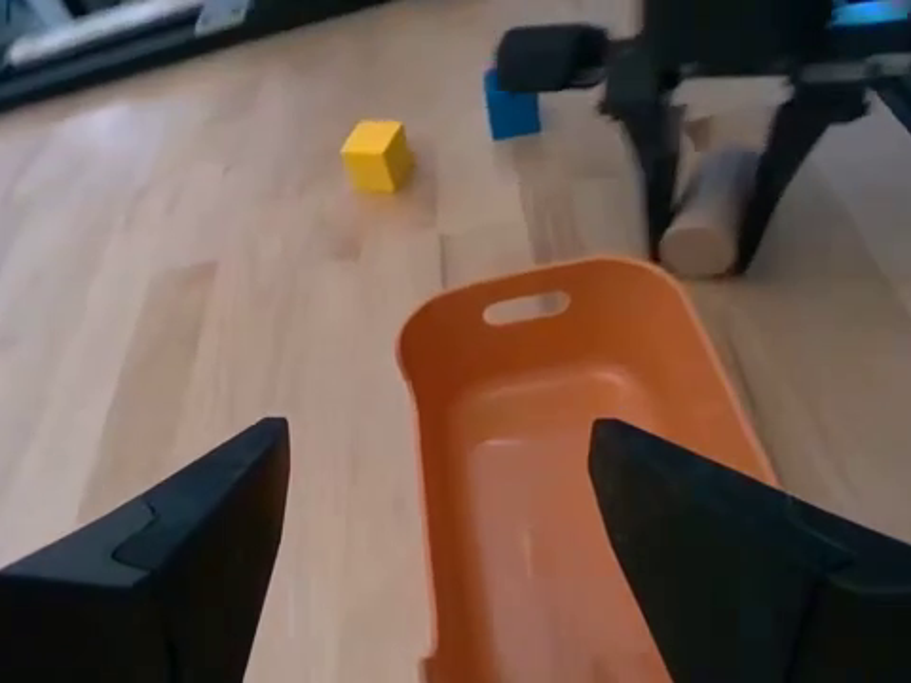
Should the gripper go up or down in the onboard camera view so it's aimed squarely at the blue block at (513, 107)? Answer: The gripper should go up.
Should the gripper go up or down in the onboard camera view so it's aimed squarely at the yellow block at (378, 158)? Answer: The gripper should go up.
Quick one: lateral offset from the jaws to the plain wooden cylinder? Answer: Roughly 131 millimeters to the right for the plain wooden cylinder.
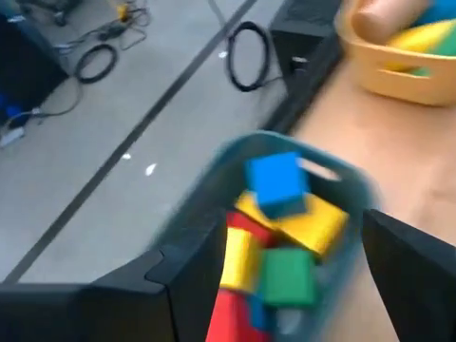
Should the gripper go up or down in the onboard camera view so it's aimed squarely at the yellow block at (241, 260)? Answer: The gripper should go down.
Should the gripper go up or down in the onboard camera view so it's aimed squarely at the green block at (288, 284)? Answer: The gripper should go down.
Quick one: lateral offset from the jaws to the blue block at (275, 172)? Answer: Roughly 5 millimeters to the left for the blue block at (275, 172).
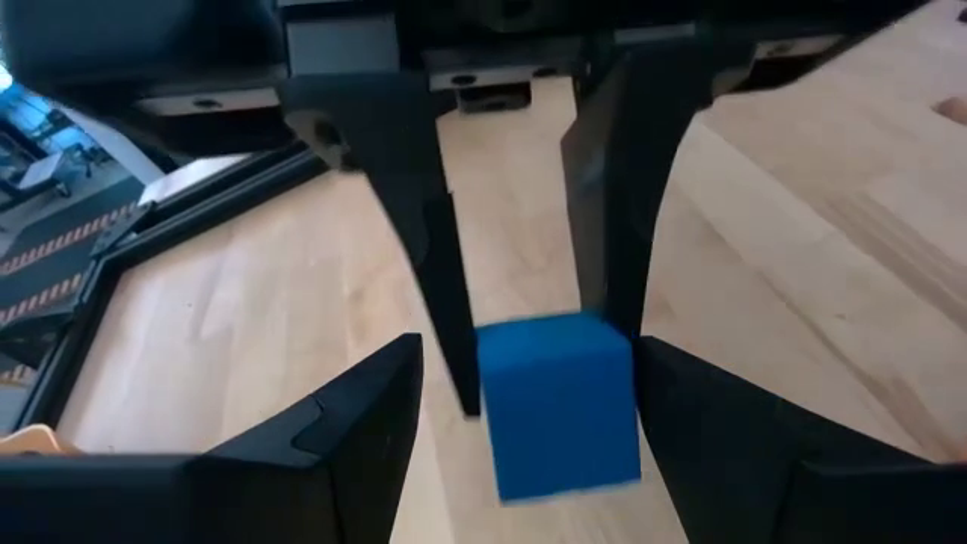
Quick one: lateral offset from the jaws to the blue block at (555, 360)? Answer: Roughly 3 millimeters to the right for the blue block.
